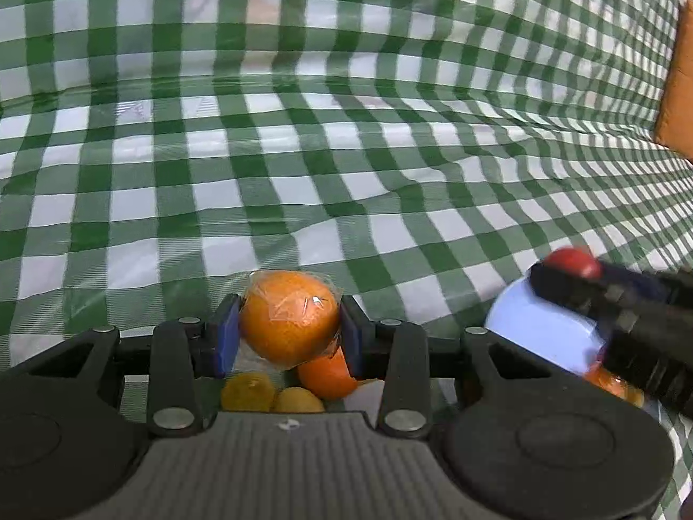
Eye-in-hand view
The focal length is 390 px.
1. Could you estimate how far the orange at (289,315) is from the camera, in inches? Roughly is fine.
I'd estimate 5 in.
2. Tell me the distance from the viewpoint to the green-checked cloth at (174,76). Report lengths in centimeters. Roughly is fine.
I'd say 35 cm.
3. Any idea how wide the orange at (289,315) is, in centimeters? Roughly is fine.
3 cm
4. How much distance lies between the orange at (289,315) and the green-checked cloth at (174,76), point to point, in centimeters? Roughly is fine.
Just about 30 cm.
